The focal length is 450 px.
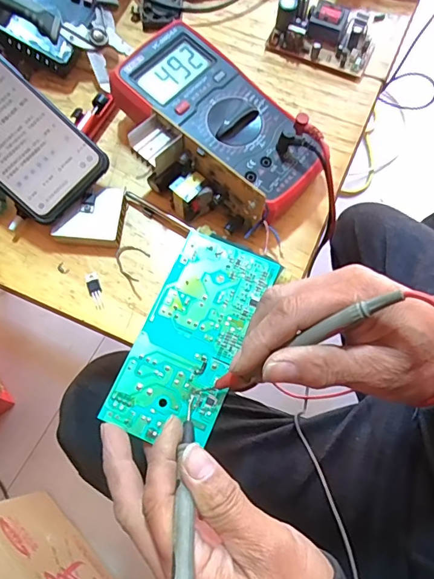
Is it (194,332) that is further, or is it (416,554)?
(416,554)

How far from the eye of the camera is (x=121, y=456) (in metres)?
0.277

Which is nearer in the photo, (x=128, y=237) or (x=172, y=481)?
(x=172, y=481)

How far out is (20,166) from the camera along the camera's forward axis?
35.2 cm

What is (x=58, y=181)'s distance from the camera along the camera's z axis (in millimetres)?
359

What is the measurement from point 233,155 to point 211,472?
237 millimetres

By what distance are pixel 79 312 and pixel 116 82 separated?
18.9 cm

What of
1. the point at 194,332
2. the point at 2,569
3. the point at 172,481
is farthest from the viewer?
the point at 2,569

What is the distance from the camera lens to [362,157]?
102.5 cm

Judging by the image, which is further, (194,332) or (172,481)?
(194,332)

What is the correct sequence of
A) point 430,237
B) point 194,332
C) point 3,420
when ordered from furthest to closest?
point 3,420
point 430,237
point 194,332

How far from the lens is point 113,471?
27.0cm

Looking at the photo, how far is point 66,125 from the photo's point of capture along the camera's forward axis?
358 millimetres

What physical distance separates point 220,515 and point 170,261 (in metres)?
0.201

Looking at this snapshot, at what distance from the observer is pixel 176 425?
26.7cm

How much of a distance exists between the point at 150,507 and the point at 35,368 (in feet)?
2.418

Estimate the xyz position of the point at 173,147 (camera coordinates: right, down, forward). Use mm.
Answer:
(-33, -110, 347)

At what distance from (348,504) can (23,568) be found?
0.404 m

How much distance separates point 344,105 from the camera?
0.425 meters

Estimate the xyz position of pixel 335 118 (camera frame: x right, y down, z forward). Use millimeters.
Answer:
(111, -161, 422)

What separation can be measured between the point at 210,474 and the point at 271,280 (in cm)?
14.0

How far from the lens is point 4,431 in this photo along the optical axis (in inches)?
34.09

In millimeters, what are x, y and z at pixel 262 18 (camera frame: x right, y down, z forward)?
(46, -275, 456)
